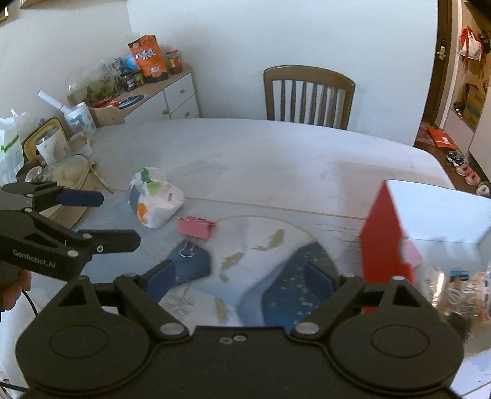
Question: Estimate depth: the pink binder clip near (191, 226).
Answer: Around 33.0 centimetres

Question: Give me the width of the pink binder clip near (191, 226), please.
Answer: Around 2.9 centimetres

